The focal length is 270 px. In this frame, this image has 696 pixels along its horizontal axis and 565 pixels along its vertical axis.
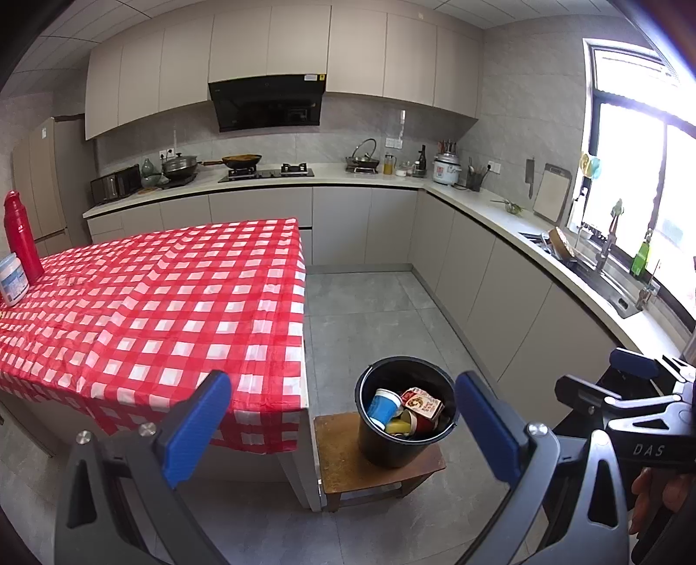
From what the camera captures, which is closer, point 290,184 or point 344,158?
point 290,184

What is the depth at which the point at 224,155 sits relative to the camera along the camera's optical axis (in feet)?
6.374

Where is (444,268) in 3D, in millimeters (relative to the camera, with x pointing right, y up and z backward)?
(719, 197, -1721)

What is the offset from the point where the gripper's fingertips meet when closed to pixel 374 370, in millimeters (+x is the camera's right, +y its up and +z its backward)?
(80, -133, -459)

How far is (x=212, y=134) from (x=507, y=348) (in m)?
2.662

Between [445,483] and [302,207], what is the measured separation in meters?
1.882

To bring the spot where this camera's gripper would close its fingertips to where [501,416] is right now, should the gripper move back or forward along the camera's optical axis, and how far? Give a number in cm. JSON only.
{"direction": "back", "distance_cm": 5.5}

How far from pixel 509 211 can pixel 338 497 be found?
1.818 metres

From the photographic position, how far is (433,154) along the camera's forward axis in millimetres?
2204

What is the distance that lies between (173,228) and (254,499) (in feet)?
6.162

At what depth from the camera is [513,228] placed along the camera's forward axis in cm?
112.5

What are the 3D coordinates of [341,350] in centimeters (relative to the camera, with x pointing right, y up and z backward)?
(1.0, -31.2, -152.1)

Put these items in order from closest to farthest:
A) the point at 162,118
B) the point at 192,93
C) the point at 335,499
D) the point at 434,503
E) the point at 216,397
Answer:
1. the point at 216,397
2. the point at 335,499
3. the point at 434,503
4. the point at 192,93
5. the point at 162,118

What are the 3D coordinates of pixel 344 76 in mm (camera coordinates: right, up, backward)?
(38, 1604, -1437)

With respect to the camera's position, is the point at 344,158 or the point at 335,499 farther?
the point at 344,158

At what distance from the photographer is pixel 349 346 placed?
1.552 m

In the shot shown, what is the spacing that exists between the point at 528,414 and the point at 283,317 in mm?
1260

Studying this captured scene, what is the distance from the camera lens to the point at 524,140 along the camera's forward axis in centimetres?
128.9

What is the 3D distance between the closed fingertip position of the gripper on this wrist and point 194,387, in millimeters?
267

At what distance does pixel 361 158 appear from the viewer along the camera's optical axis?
6.442 ft

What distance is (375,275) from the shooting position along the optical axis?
2231mm

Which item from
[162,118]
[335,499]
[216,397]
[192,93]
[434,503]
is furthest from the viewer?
[162,118]

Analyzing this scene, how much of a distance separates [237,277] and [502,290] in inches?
48.06

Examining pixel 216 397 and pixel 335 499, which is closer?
pixel 216 397

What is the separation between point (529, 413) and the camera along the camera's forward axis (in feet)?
3.126

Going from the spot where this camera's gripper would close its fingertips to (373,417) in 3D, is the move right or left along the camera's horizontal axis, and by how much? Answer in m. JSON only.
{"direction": "right", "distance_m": 0.074}

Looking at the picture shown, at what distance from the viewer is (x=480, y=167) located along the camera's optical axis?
1.858 m
